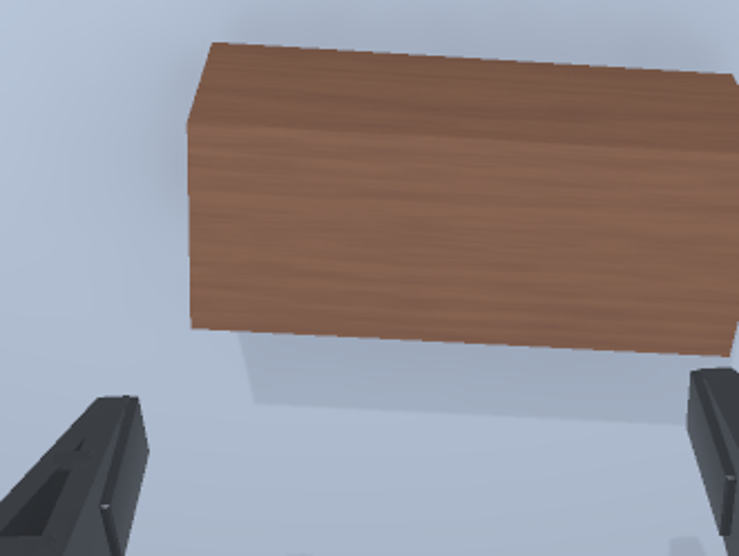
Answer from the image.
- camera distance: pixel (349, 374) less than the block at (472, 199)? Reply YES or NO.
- NO
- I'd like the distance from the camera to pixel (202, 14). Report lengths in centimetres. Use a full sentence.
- The distance from the camera to pixel (202, 14) is 21.2 cm.
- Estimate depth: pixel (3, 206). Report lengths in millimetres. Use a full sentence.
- Pixel (3, 206) has a depth from the camera of 232 mm.
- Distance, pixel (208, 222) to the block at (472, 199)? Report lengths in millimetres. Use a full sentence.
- Pixel (208, 222) and the block at (472, 199) sit about 41 mm from each other.
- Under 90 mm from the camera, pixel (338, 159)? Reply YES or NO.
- NO
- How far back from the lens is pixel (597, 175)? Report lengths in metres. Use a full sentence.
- Relative to the camera, pixel (597, 175) sits at a depth of 0.192 m.
